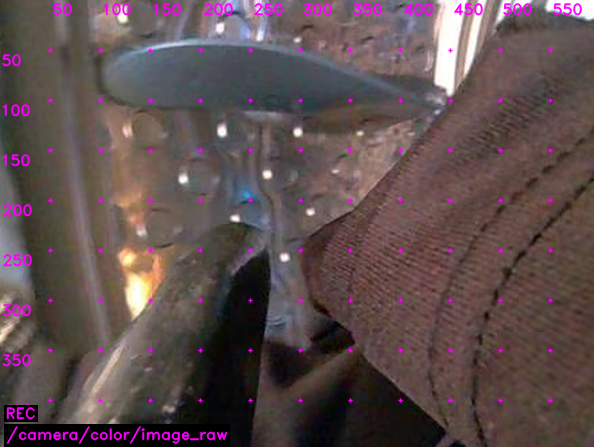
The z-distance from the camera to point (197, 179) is 12.5 inches.
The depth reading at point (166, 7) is 11.4 inches.
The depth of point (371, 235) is 3.1 inches.
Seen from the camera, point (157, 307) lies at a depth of 2.7 inches.
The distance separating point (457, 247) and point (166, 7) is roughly 10.7 inches.
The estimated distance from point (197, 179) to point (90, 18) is 3.9 inches.
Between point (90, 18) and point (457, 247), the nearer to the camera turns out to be point (457, 247).
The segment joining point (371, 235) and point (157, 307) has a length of 1.2 inches.
